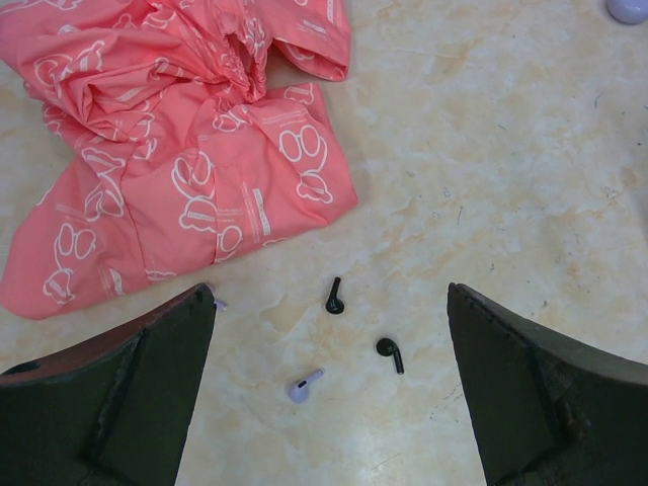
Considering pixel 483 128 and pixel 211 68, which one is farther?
pixel 483 128

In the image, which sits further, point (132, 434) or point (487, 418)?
point (487, 418)

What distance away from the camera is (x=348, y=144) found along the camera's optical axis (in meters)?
0.388

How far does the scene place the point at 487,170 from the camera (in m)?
0.378

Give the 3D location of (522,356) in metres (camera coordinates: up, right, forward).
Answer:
(-0.026, 0.044, 0.090)

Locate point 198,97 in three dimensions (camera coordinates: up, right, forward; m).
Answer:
(0.127, -0.113, 0.342)

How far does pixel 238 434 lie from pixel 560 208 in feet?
1.150

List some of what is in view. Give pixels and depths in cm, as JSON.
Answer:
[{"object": "pale purple earbud", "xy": [303, 385], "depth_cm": 32.1}, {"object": "pink cloth", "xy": [172, 152], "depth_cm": 30.6}, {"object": "table", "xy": [506, 152], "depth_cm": 38.2}]

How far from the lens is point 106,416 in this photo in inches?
3.11

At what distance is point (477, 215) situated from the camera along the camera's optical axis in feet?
1.202

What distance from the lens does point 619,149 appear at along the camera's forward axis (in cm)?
38.0

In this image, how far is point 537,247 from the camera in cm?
35.7

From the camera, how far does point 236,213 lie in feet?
1.013

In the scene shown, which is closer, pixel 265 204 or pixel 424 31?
pixel 265 204

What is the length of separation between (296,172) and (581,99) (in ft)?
0.991

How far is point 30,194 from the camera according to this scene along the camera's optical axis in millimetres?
384

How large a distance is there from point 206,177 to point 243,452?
0.223 metres

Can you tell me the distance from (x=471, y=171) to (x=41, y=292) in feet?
1.264
